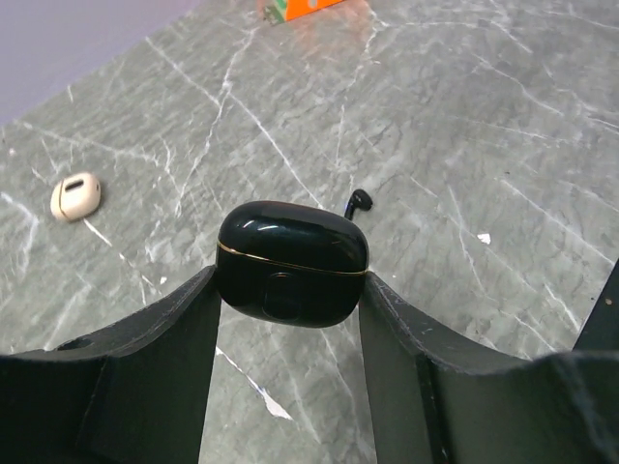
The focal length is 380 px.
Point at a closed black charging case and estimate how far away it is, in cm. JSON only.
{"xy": [290, 253], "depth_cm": 12.4}
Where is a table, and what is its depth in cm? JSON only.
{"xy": [464, 126], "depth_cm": 33.5}
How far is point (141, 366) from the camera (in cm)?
7.4
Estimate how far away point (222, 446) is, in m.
0.217
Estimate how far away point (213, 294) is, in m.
0.129
